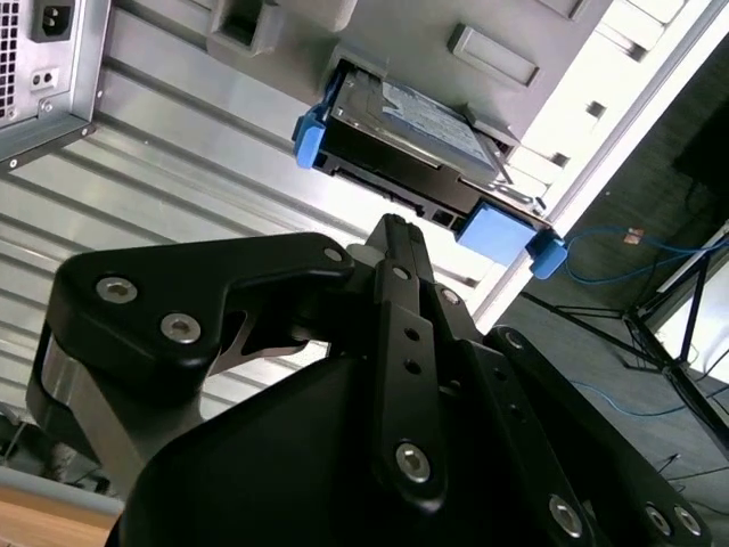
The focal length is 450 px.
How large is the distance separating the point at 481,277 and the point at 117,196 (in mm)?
302

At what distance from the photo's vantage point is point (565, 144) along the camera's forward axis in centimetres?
32.1

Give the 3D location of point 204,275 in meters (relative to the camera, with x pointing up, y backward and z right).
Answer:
(-0.001, -0.087, -0.031)

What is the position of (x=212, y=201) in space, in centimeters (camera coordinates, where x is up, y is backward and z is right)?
(5.5, -35.3, -11.8)

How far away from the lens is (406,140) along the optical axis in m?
0.177

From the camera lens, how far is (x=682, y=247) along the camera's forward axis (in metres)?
1.256

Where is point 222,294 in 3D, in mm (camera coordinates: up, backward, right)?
(-4, -85, -27)

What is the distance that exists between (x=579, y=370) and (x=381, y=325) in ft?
5.307

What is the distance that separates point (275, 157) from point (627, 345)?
3.550 ft

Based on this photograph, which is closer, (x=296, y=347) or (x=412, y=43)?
(x=296, y=347)

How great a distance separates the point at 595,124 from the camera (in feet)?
1.031

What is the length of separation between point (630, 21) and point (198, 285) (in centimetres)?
32.1

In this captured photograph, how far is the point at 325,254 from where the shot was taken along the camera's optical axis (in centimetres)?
11.3

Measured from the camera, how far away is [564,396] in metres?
0.104

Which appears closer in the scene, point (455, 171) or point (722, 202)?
point (455, 171)

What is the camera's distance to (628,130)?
1.031 ft

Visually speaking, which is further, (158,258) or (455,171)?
(455,171)

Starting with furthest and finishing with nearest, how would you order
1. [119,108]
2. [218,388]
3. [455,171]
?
1. [218,388]
2. [119,108]
3. [455,171]

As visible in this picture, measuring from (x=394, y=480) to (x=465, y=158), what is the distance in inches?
6.49

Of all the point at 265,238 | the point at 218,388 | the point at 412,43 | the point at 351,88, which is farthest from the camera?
the point at 218,388

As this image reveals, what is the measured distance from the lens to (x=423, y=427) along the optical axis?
0.072 m

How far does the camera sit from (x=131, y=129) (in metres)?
0.325

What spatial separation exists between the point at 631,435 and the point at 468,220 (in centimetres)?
186.1
